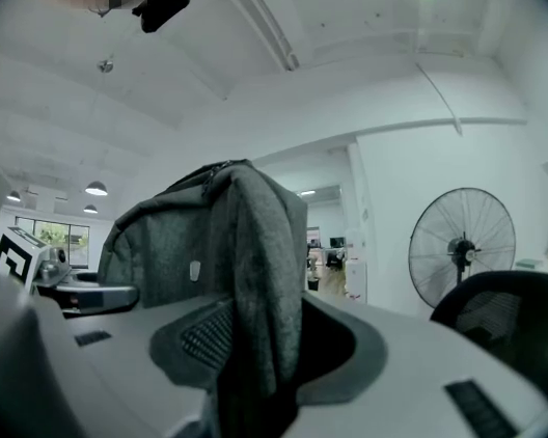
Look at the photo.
<question>In three-dimensional space, how far apart are the surface at x=398, y=176 and the surface at x=391, y=129, in inches?</question>
<answer>18.6</answer>
<question>From where this photo was taken, how far away is the surface at x=406, y=233, in inches?</question>
<answer>40.9</answer>
<question>How far is the surface at x=391, y=129 from where the picture was taken, in inches?</question>
<answer>44.0</answer>
<question>Depth ordering question: the surface at x=193, y=161 in front of the surface at x=398, y=176 relative to the camera?</question>
<answer>No</answer>
<question>Looking from the camera, how much further away is the surface at x=168, y=97 than the surface at x=394, y=238, in inches?</question>
<answer>35.4</answer>
<question>Distance from the surface at x=193, y=161 to the surface at x=406, y=233, in inches?</question>
<answer>113.6</answer>
<question>Estimate depth: the surface at x=356, y=215. Give it in inches.</question>
<answer>116.0</answer>
